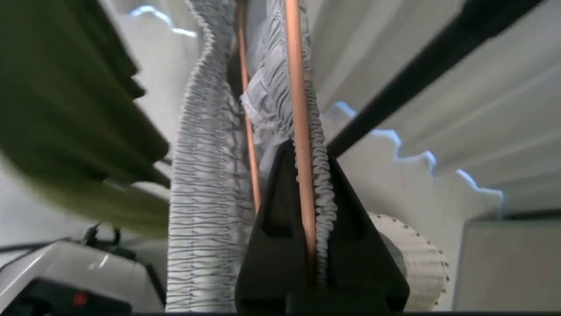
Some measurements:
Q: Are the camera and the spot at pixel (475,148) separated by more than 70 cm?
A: Yes.
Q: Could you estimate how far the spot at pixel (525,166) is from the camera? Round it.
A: 110 cm.
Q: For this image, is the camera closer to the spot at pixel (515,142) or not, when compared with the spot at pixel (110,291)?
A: No.
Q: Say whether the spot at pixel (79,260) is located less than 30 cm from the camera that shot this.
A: No.
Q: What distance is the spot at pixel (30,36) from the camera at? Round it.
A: 31 cm.
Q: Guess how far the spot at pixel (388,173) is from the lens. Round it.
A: 136 cm.
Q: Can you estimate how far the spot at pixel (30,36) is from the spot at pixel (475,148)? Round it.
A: 136 cm.
